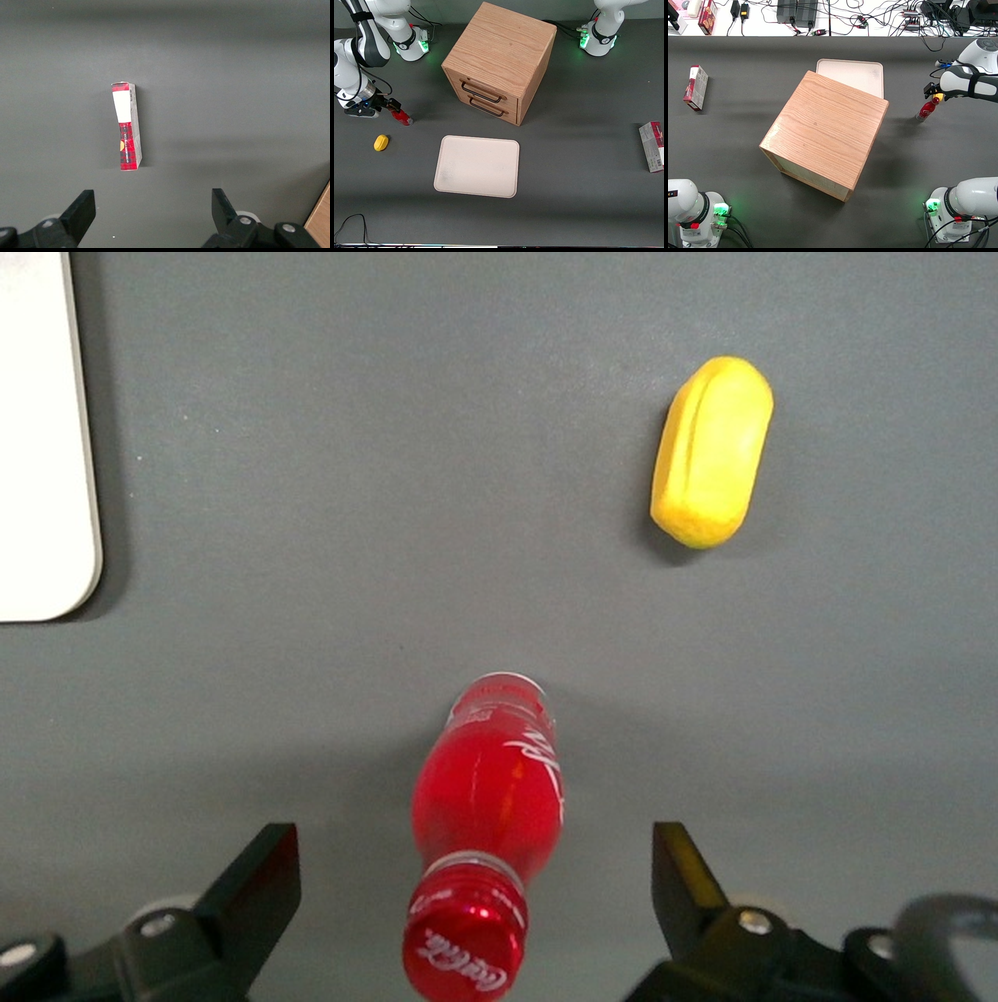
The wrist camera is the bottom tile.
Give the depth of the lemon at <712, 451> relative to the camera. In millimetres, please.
Around 248 millimetres
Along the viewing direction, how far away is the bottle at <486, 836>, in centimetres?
Around 15.8 centimetres
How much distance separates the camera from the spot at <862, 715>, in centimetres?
Around 30.2 centimetres
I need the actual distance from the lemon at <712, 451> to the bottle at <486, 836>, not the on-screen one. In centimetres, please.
Around 18.1 centimetres
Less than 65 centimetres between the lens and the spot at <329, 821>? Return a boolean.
True
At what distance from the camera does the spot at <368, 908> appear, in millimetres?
Around 322 millimetres
